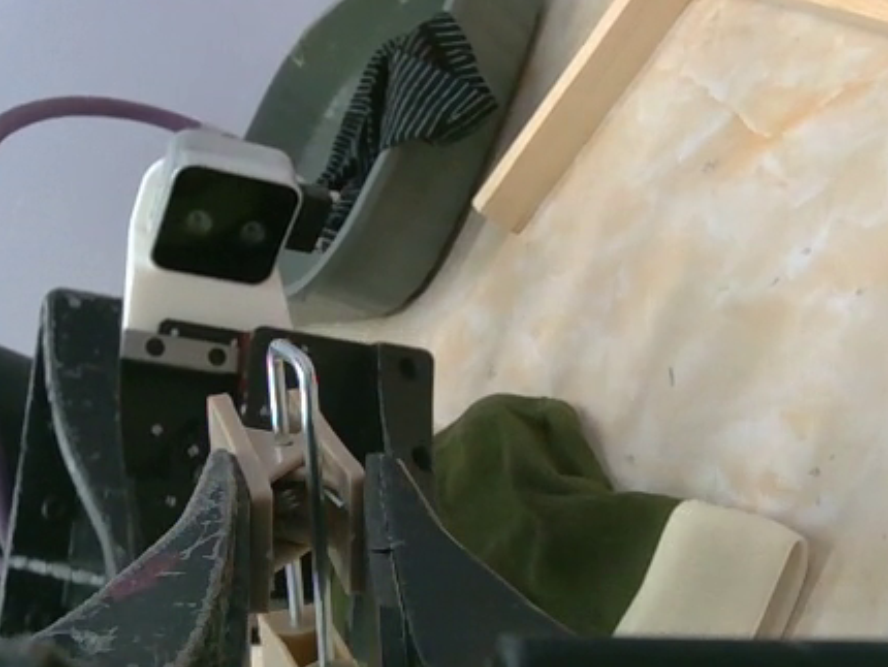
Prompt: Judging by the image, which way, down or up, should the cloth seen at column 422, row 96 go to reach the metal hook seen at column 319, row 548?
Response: down

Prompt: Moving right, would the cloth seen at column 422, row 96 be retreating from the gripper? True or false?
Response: true

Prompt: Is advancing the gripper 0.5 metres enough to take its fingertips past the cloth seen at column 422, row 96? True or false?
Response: true

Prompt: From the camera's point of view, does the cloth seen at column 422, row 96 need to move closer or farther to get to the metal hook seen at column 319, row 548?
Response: closer

